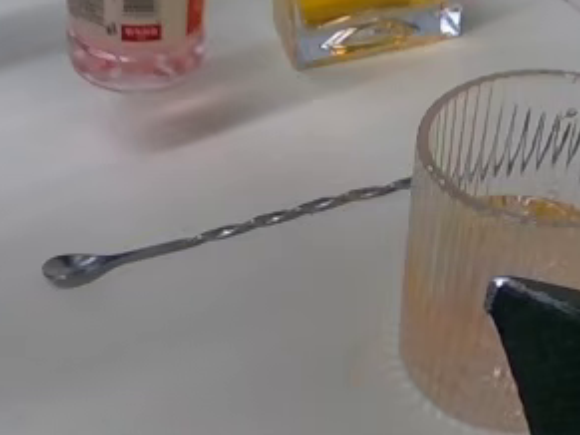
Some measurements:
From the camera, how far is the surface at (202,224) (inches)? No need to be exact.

approx. 13 in

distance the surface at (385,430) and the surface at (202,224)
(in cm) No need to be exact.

approx. 12 cm

